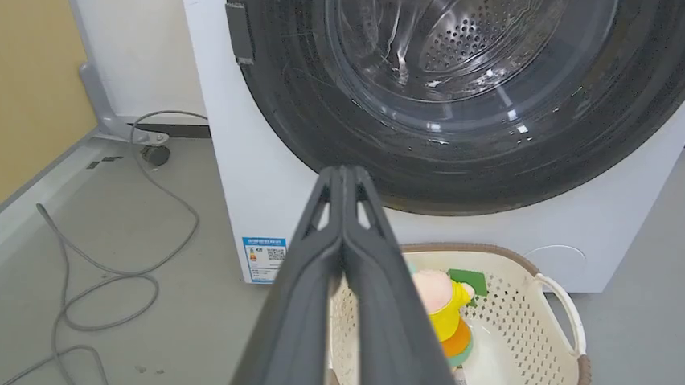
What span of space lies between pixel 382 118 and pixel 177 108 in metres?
0.833

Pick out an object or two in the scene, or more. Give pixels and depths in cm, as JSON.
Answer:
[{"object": "door", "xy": [669, 36], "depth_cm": 36.5}]

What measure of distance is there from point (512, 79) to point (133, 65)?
3.251 ft

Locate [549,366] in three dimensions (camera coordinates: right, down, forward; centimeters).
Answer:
(26.3, 22.1, 50.8)

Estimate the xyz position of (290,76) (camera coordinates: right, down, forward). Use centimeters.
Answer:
(-5.9, -13.0, 43.4)

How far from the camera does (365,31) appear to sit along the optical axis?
45.6 centimetres

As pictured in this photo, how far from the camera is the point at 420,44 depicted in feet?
1.542

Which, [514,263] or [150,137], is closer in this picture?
[514,263]

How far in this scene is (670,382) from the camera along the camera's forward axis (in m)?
0.578

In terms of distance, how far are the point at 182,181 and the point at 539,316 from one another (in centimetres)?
84.9

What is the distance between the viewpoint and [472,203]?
0.516 metres

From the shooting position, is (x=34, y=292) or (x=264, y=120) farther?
(x=34, y=292)

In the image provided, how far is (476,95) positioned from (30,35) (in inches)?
37.65

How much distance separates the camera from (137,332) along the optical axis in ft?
2.259

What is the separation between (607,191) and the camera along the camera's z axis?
0.532 m

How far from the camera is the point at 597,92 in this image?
0.421 metres

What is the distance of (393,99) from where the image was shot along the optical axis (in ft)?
1.645
